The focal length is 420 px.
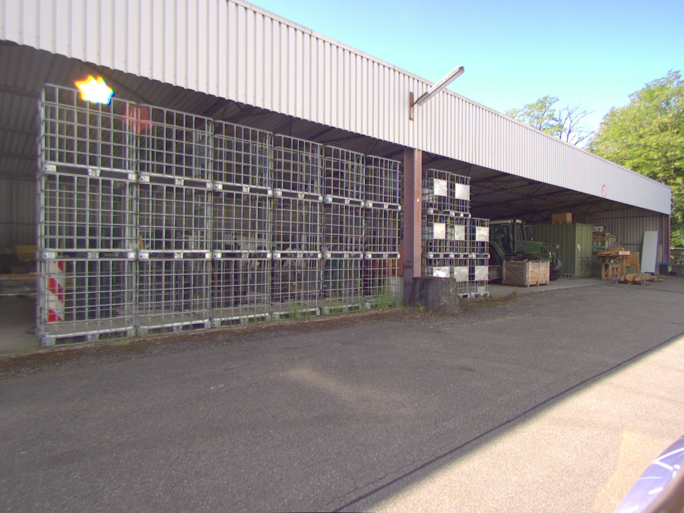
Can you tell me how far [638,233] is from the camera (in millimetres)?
30019

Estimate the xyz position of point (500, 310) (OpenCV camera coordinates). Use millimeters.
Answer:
(3778, 1235, 10295)

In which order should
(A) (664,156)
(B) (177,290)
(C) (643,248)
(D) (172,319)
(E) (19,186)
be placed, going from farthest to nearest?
(A) (664,156), (C) (643,248), (E) (19,186), (B) (177,290), (D) (172,319)

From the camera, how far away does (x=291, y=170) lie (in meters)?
9.25

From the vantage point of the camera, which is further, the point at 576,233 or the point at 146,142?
the point at 576,233

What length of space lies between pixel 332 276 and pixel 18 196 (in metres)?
15.2

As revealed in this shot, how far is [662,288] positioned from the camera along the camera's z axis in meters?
17.3

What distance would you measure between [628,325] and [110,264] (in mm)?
9738

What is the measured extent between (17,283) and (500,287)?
49.2 ft

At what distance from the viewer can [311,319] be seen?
842cm

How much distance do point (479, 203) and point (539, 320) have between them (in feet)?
76.8

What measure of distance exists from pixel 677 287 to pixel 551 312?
11173 millimetres

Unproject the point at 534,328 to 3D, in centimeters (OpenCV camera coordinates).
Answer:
(354, 128, 799)

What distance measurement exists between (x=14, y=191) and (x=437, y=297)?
56.0ft

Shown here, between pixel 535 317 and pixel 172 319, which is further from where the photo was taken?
pixel 535 317

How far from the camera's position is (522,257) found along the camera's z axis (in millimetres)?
20480

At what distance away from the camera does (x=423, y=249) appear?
42.2 ft

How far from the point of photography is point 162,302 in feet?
25.0

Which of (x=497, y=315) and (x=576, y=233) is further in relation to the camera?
(x=576, y=233)

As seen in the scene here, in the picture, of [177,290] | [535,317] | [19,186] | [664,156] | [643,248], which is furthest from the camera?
[664,156]

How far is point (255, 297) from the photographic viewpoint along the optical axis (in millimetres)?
7824

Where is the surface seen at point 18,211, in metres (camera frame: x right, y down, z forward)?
(-13.07, -1.74, 16.64)

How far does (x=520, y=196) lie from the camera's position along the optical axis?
28.9m
